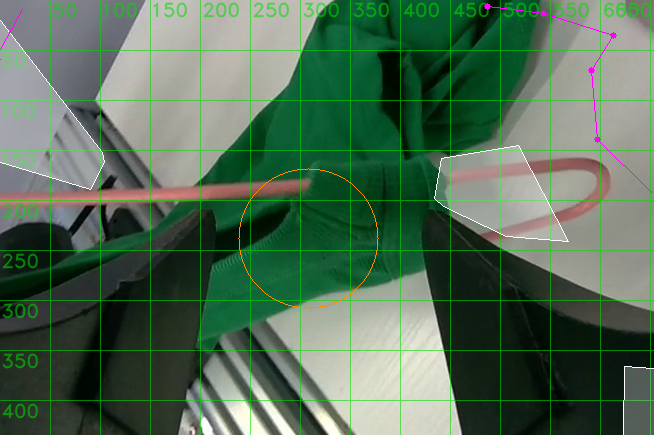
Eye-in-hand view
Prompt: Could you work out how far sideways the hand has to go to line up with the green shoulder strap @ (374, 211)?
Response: Right 0.019 metres.

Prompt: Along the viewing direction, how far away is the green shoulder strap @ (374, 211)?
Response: 0.161 metres.

